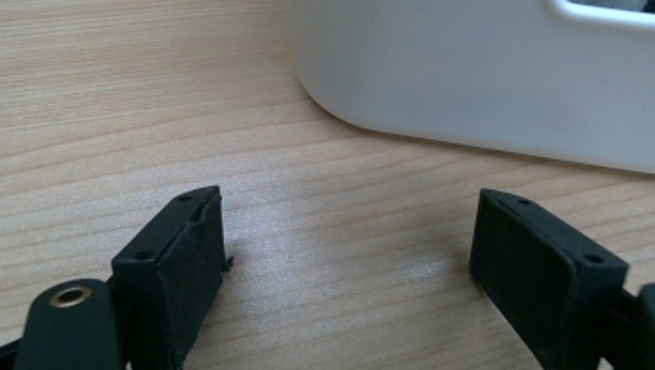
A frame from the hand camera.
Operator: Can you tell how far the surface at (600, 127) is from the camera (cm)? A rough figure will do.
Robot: about 11 cm
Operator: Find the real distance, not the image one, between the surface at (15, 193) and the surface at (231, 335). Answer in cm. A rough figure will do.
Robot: about 8 cm
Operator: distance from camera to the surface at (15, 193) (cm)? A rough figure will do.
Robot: about 11 cm
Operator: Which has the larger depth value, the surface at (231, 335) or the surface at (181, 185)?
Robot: the surface at (181, 185)
